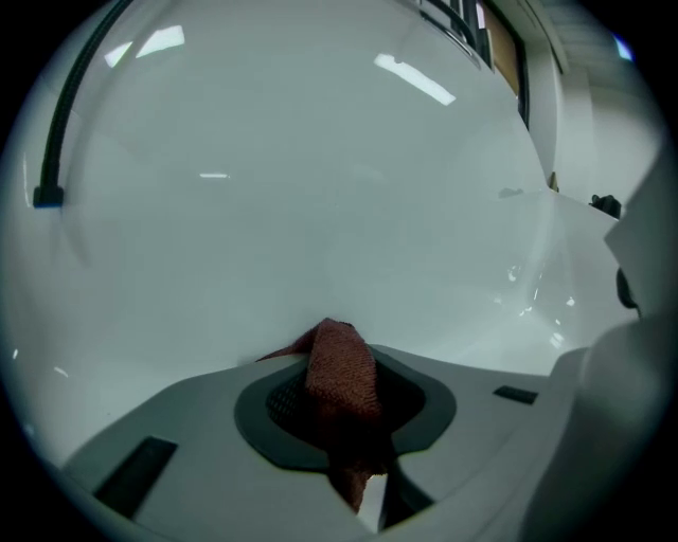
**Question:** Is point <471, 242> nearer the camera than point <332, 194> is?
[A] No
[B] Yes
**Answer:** A

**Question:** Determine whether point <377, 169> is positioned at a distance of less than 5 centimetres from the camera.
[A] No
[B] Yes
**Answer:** A

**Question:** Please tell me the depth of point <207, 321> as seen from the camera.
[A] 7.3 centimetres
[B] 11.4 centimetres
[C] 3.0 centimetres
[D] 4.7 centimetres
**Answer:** A

